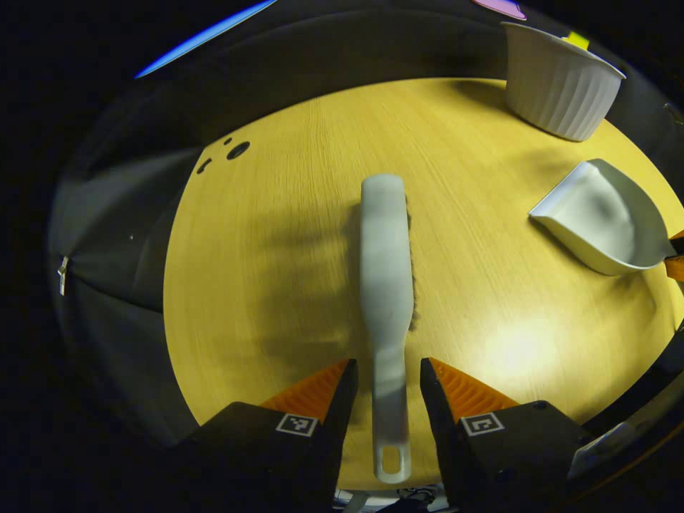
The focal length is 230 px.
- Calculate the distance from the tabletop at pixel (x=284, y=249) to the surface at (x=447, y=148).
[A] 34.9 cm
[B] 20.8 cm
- [B]
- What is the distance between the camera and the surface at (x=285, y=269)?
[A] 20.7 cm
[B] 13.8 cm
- [A]
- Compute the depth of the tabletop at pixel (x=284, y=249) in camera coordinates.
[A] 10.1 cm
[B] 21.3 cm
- [B]
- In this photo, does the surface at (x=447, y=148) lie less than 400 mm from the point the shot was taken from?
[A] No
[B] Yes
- [B]
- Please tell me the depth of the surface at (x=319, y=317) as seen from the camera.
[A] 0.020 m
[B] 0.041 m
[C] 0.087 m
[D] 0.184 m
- [D]
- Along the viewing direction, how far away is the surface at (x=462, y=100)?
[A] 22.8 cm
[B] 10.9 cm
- [A]
